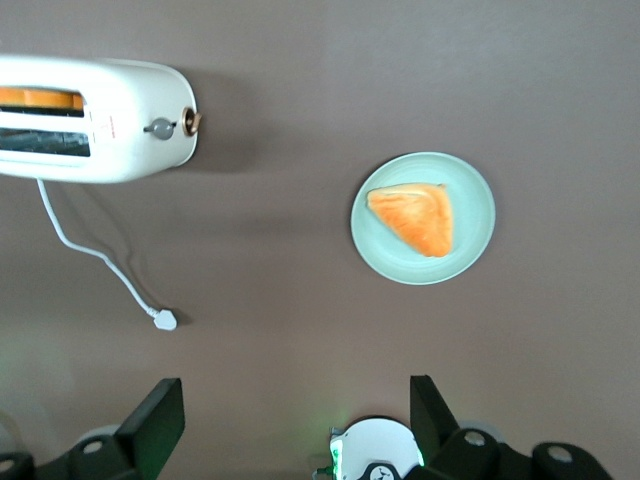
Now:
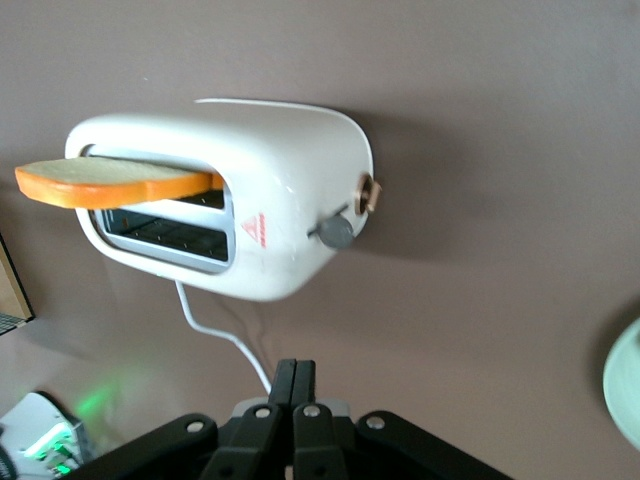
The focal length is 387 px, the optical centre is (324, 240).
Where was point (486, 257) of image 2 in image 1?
[278, 164]
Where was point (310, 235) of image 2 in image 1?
[146, 131]
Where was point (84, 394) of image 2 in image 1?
out of view
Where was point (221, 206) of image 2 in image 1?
[81, 115]
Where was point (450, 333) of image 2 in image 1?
[266, 224]
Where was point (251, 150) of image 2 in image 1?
[99, 74]
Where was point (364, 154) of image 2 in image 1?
[188, 95]
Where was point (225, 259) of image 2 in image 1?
[87, 155]
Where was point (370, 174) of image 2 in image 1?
[193, 109]
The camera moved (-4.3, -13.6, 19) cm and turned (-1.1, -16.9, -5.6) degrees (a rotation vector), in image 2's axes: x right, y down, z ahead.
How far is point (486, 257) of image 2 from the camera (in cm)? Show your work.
Same point in image 1: (278, 164)
Lens distortion: small
With the camera's turn undone = (278, 164) rotated by (1.1, 16.9, 5.6) degrees = (401, 157)
Disparity in y = 157 − 257 = -100 px
Pixels from centre = 157 − 240 = -83 px
Depth = (focal length × move down − pixels from centre × move ahead) / disparity = (387 × (-13.6) − (-83) × 19) / (-100) = (-5263.2 − (-1577)) / (-100) = -3686.2 / (-100) = 36.9 cm
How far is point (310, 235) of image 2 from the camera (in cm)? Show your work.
Same point in image 1: (146, 131)
Lens distortion: small
With the camera's turn undone = (146, 131) rotated by (1.1, 16.9, 5.6) degrees = (281, 122)
Disparity in y = 122 − 235 = -113 px
Pixels from centre = 122 − 240 = -118 px
Depth = (focal length × move down − pixels from centre × move ahead) / disparity = (387 × (-13.6) − (-118) × 19) / (-113) = (-5263.2 − (-2242)) / (-113) = -3021.2 / (-113) = 26.7 cm
